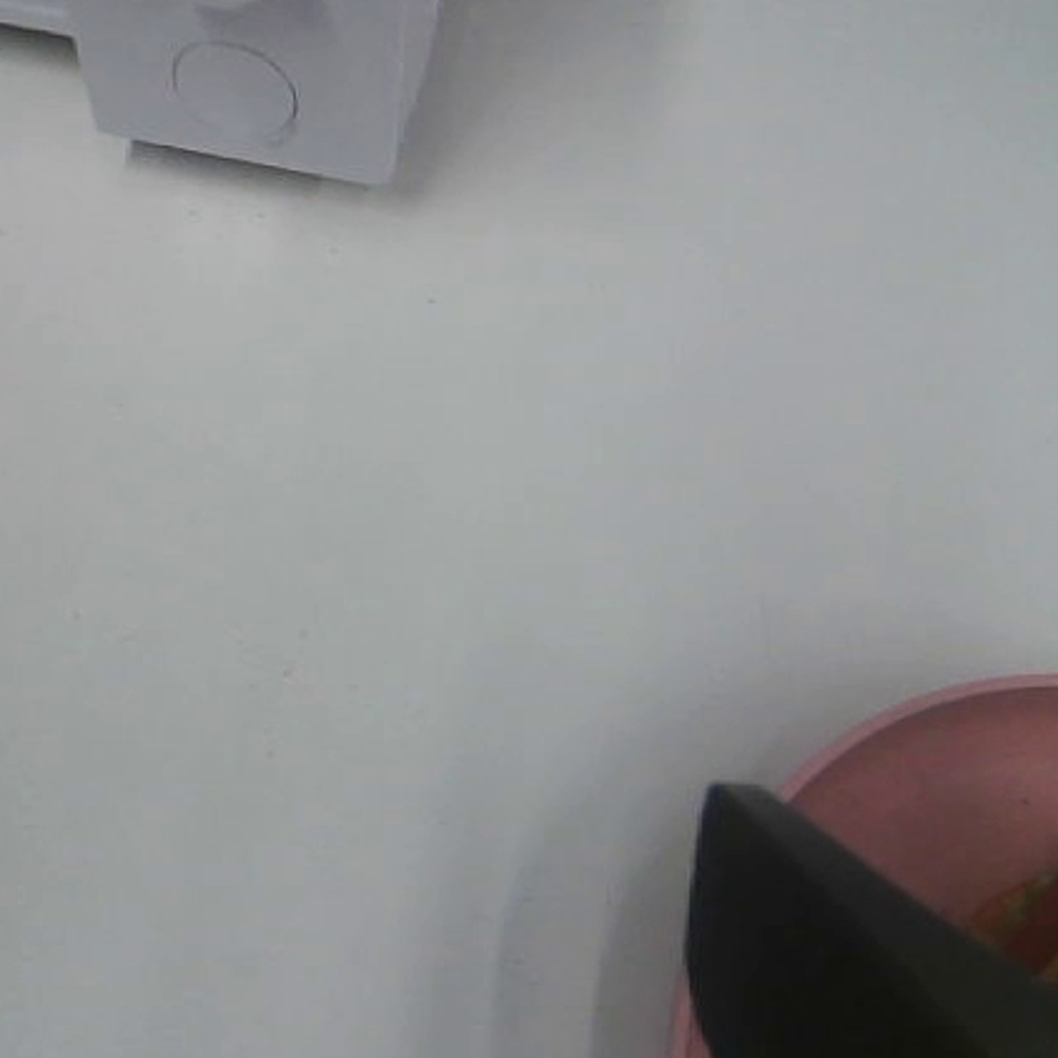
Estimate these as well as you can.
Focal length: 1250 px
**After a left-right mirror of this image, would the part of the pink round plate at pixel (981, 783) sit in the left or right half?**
Left

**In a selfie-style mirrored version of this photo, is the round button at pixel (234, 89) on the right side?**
Yes

